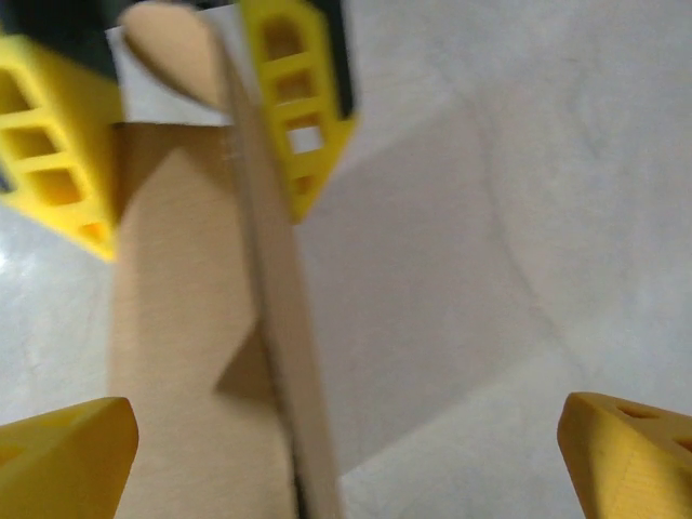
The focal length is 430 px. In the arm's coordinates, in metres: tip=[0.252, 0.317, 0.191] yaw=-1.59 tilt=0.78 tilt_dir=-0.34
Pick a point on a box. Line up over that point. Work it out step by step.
Box: at (185, 369)
Where the gripper would land: (261, 396)
Gap right in the image ≈ -0.035 m
Gap up in the image ≈ 0.011 m
Image right, in the arm's axes = (cos(yaw), sin(yaw)) = (cos(-1.59), sin(-1.59)) = (-0.019, -1.000)
Image up, in the arm's axes = (-sin(yaw), cos(yaw)) = (1.000, -0.019)
Move = gap right * image right + gap up * image up = -0.035 * (-0.019, -1.000) + 0.011 * (1.000, -0.019) = (0.012, 0.035) m
Goal = tip + move = (0.252, 0.317) + (0.012, 0.035) = (0.264, 0.352) m
Distance to move = sqrt(0.012^2 + 0.035^2) = 0.037 m
Lined up to begin with (within 0.02 m)? 0.037 >= 0.02, so no
